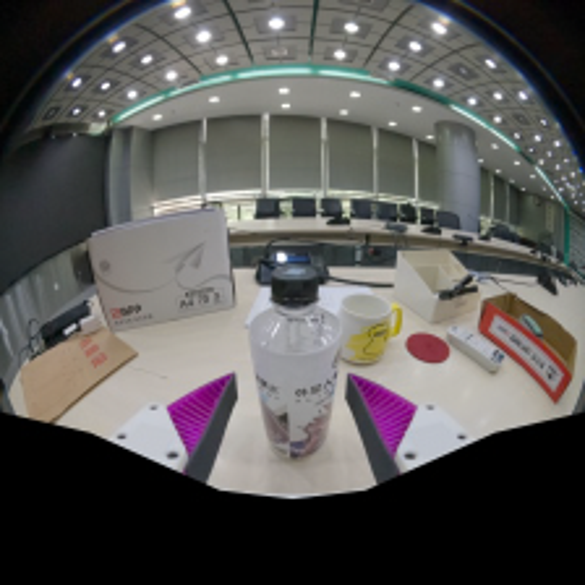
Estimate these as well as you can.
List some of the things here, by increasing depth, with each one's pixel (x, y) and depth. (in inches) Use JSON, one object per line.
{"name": "clear plastic bottle", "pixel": [296, 340], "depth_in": 5.4}
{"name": "white yellow mug", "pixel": [366, 322], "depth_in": 11.8}
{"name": "red round coaster", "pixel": [429, 348], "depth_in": 13.7}
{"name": "white cardboard box", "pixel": [171, 267], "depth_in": 16.1}
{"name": "white open box", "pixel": [421, 275], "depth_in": 19.7}
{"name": "white paper sheet", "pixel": [332, 296], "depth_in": 22.1}
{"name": "black office chair", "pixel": [445, 220], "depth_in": 113.4}
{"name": "black office chair", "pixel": [265, 207], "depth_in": 172.4}
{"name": "black office chair", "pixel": [301, 207], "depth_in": 177.8}
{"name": "black office chair", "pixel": [330, 207], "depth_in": 185.7}
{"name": "black office chair", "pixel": [359, 207], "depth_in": 185.8}
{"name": "black office chair", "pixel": [385, 210], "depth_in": 192.8}
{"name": "black office chair", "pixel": [408, 215], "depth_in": 197.3}
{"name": "black office chair", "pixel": [426, 215], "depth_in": 205.1}

